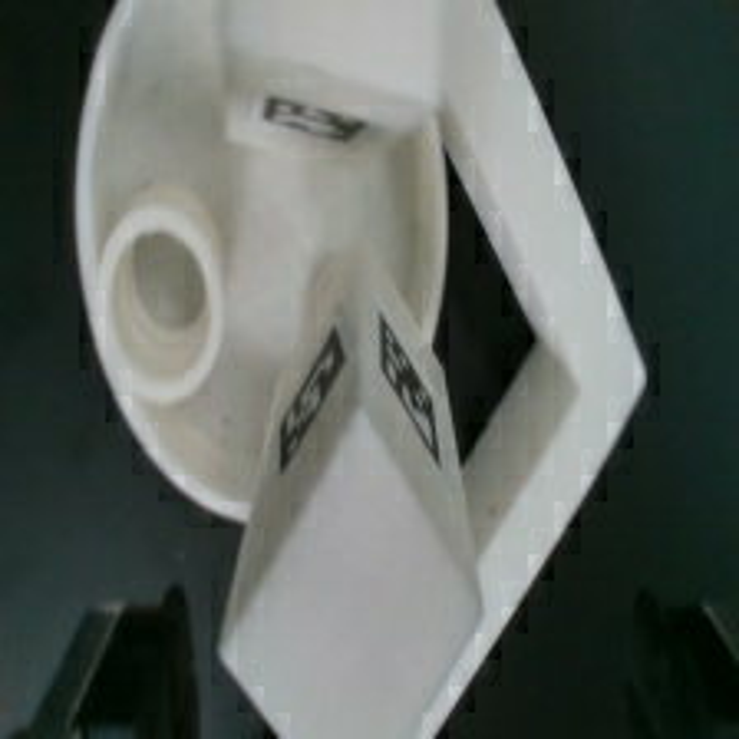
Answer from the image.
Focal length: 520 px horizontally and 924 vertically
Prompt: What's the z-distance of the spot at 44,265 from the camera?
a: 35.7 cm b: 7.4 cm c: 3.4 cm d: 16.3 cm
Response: d: 16.3 cm

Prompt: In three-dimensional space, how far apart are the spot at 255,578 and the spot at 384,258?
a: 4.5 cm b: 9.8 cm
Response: b: 9.8 cm

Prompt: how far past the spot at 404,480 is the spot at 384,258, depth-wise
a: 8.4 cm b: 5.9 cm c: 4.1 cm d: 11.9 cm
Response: a: 8.4 cm

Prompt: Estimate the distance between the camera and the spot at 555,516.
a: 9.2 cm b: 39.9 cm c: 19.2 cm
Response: c: 19.2 cm

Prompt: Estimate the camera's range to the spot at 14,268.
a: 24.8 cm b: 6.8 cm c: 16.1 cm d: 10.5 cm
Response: c: 16.1 cm

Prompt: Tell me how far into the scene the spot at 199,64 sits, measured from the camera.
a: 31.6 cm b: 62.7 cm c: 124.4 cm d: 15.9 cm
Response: d: 15.9 cm

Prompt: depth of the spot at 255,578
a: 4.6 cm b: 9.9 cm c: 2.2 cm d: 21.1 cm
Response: b: 9.9 cm

